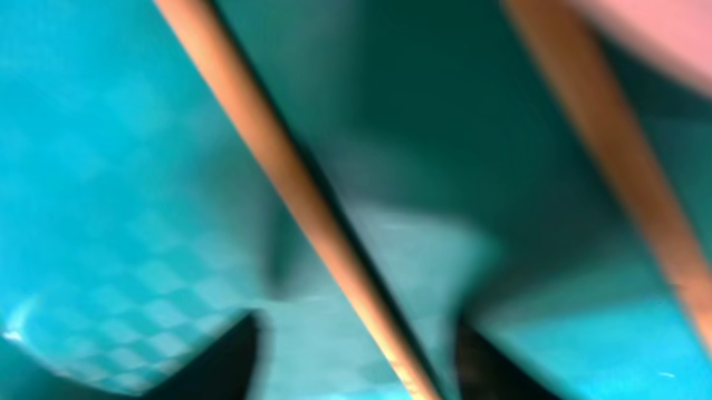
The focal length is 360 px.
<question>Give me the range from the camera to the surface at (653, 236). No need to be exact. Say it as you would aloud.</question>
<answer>Seventy-six millimetres.</answer>
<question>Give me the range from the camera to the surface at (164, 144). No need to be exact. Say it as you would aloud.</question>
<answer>Eighty-two millimetres.</answer>
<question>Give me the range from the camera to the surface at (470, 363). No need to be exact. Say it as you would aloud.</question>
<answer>Seventy-three millimetres.</answer>
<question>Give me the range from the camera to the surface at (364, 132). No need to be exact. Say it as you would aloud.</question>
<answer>Seventy-three millimetres.</answer>
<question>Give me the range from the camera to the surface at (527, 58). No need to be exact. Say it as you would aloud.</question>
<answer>Sixty-two millimetres.</answer>
